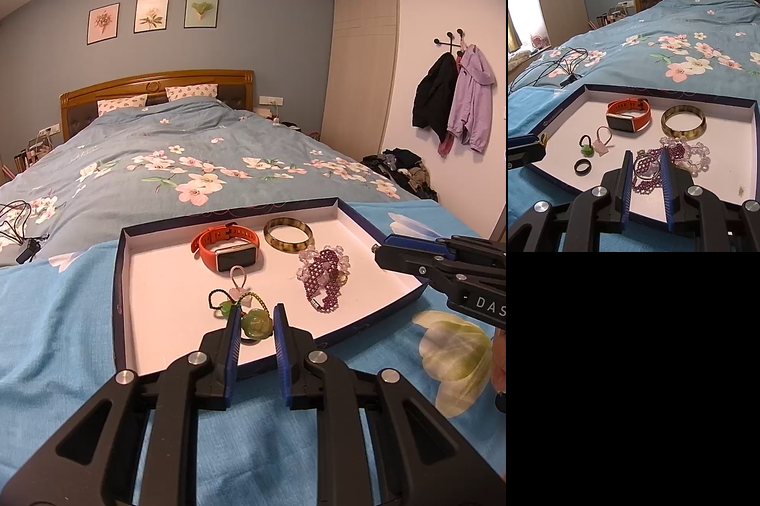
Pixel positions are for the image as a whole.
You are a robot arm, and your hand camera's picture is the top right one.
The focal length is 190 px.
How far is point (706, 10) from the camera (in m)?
1.442
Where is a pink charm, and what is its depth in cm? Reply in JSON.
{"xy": [600, 145], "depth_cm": 23.8}
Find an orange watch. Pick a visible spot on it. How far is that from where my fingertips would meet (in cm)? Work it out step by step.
Where the fingertips would meet: pixel (646, 161), depth ~ 12.9 cm
Orange watch: pixel (629, 117), depth ~ 24.9 cm
Ahead = object depth - fingertip depth = 24.9 - 12.9 = 12.0 cm
Right of the fingertips ~ -2.2 cm
Down from the fingertips ~ -2.7 cm
Distance = sqrt(ahead**2 + right**2 + down**2) = sqrt(12.0**2 + (-2.2)**2 + (-2.7)**2) = 12.5 cm
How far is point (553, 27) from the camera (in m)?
2.172
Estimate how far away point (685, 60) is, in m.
0.558
